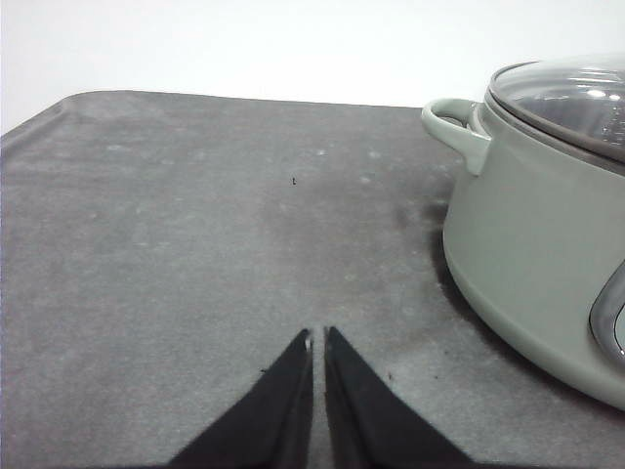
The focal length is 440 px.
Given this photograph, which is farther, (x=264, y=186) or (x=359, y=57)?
(x=359, y=57)

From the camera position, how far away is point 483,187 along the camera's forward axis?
264mm

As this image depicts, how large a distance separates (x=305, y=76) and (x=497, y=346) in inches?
21.35

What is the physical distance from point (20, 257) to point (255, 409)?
0.335m

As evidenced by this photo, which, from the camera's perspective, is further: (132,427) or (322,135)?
(322,135)

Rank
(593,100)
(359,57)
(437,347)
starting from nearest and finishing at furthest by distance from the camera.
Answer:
(437,347) → (593,100) → (359,57)

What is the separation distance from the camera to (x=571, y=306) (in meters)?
0.220

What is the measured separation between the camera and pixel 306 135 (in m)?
0.595

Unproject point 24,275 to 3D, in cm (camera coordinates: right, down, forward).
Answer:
(-21.6, 3.0, 32.1)

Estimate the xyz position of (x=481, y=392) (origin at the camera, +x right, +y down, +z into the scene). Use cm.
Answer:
(9.0, 9.1, 25.6)

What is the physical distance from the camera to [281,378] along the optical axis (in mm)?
96

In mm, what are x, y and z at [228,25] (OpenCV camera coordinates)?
(-143, -307, 657)

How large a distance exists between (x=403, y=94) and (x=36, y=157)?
0.521 m

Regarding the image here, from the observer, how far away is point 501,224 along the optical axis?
0.250 metres

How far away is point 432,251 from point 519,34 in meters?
0.480

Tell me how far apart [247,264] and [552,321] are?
214 mm

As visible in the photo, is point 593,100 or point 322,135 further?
point 322,135

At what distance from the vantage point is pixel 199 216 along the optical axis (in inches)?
15.90

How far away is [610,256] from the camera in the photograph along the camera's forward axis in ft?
0.654

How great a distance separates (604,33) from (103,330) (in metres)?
0.779

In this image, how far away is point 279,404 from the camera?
0.282ft

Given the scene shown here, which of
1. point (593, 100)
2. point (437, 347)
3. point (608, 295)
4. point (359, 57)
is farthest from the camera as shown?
point (359, 57)

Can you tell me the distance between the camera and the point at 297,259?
356 millimetres
